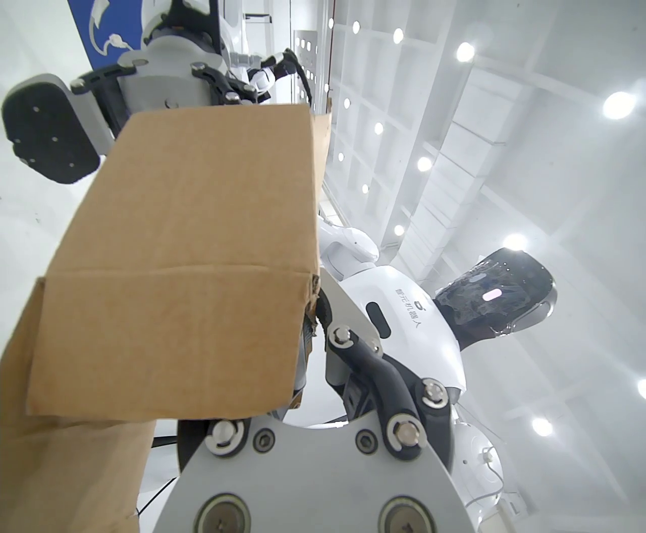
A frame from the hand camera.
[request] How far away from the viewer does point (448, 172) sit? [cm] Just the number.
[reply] 406.5
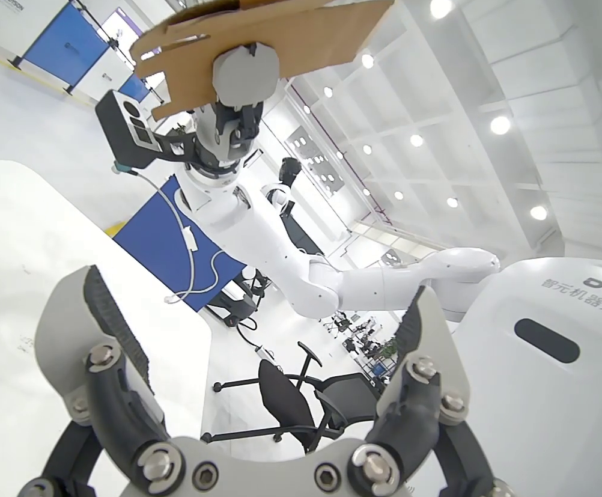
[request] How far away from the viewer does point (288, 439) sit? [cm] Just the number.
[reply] 200.0
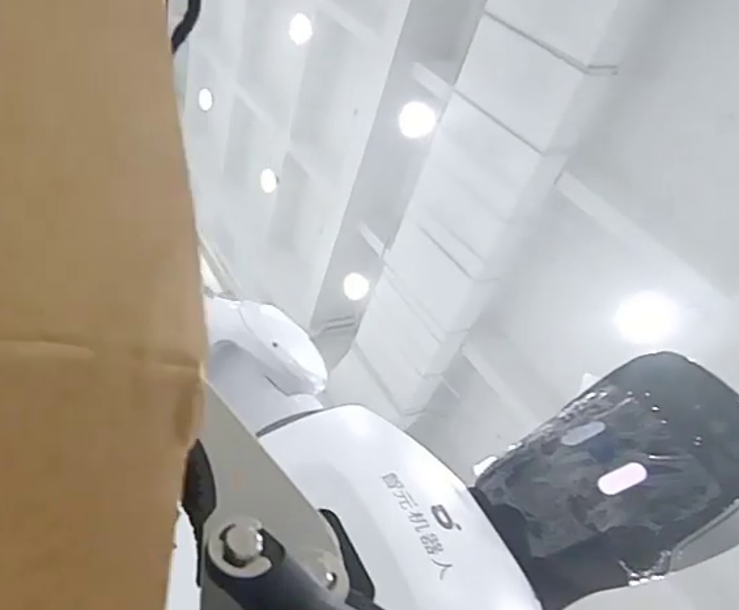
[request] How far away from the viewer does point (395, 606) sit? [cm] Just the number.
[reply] 38.5
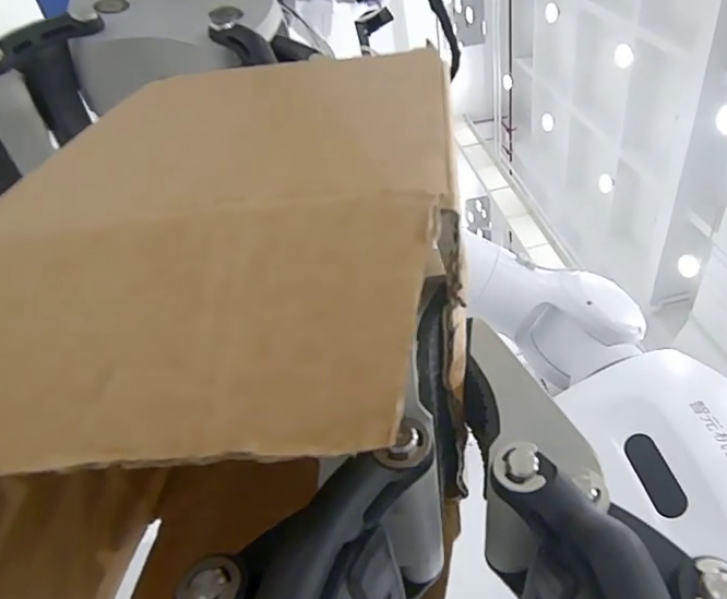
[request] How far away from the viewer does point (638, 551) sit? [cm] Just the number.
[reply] 6.5
